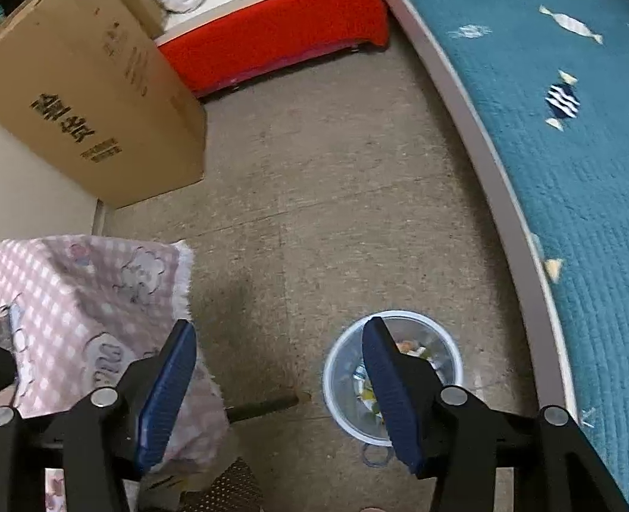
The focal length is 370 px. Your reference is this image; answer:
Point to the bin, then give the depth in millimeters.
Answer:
(450, 360), 612 millimeters

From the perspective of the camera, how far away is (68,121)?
0.854 m

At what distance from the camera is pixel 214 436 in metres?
0.355

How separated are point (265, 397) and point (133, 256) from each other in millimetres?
572

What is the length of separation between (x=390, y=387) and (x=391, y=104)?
3.945 feet

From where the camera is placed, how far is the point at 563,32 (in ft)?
1.886

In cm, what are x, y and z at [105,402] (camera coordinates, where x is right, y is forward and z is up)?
(-4.6, 6.8, -3.4)

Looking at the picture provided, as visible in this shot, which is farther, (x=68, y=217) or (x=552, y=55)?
(x=68, y=217)

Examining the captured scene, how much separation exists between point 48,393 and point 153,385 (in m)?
0.293

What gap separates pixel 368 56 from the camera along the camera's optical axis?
1.245 metres

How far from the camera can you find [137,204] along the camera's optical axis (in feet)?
4.223

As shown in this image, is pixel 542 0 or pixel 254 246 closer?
pixel 542 0

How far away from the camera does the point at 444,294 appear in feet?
2.917

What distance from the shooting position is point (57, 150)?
0.947m

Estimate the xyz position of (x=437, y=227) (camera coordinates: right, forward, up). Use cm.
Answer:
(33.5, 95.7, 7.4)

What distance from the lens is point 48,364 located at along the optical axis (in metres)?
0.270

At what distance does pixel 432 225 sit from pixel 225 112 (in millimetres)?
901
